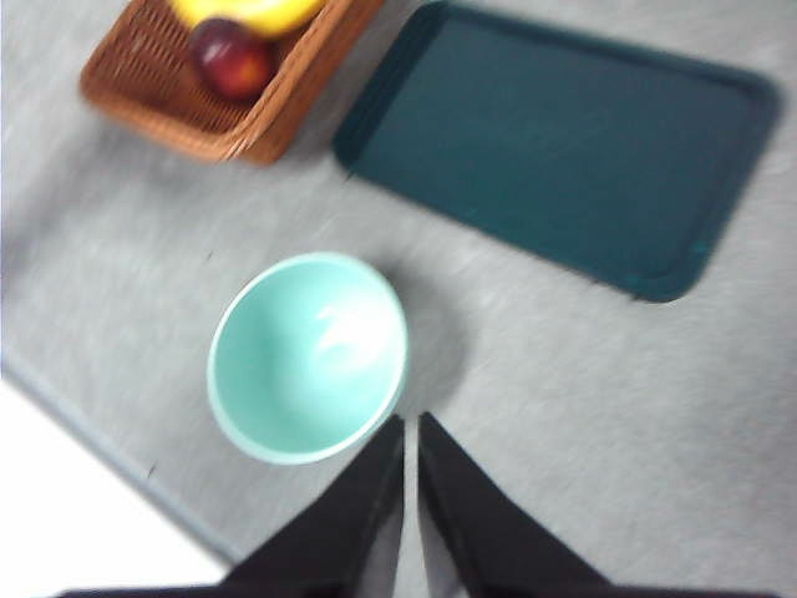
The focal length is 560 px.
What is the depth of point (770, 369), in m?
0.298
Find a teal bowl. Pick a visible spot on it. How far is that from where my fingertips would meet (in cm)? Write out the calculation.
Where the fingertips would meet: at (412, 432), depth ≈ 12.3 cm
Teal bowl: at (308, 358), depth ≈ 37.5 cm
Forward = object depth - fingertip depth = 37.5 - 12.3 = 25.2 cm
Right of the fingertips ≈ -6.8 cm
Down from the fingertips ≈ 1.1 cm
Total distance = √(forward² + right² + down²) = √(25.2² + (-6.8)² + 1.1²) = 26.1 cm
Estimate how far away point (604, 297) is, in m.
0.335
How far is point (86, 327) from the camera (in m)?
0.440
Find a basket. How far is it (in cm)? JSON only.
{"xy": [140, 77], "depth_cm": 47.2}
